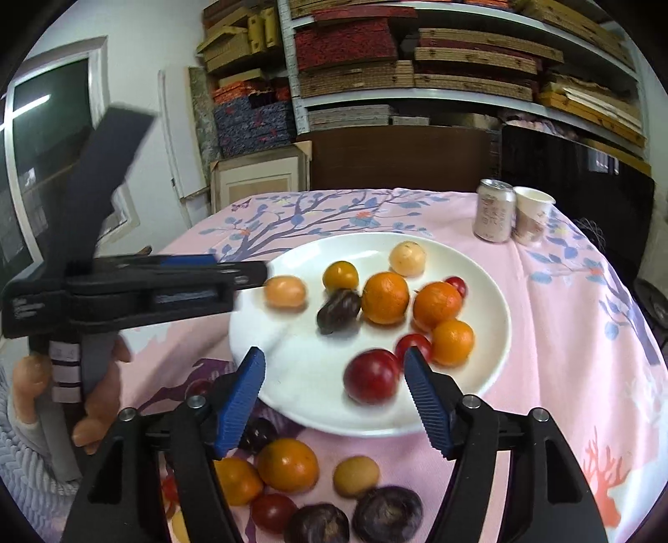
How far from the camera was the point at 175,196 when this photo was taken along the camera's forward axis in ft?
3.854

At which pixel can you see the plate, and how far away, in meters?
(300, 376), 0.199 meters

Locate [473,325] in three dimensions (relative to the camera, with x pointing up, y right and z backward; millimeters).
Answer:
(-37, 129, -215)

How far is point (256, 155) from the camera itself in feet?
3.917

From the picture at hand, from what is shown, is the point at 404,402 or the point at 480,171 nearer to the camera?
the point at 404,402

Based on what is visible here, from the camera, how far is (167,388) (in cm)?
20.2

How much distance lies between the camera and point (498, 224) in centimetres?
32.7

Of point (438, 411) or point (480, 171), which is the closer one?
point (438, 411)

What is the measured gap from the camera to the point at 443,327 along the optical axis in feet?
0.599

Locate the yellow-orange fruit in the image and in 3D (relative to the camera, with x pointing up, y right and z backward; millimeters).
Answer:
(285, 291), at (-6, -48, -244)

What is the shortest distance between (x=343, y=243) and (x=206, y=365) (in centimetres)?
21.7

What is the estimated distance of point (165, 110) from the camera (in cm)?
91.2

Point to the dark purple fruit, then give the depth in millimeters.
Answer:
[337,308], 220 millimeters

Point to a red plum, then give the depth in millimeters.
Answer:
[372,376], 154 millimeters

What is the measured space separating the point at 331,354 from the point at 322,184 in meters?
1.093

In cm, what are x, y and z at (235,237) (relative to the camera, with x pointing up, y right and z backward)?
(9.4, -19.5, -46.7)

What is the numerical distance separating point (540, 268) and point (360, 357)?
30.0 cm

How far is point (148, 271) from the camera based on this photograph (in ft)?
0.274

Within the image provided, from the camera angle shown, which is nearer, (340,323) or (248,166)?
(340,323)

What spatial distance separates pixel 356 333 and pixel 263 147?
1.385m

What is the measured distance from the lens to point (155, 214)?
1.085m
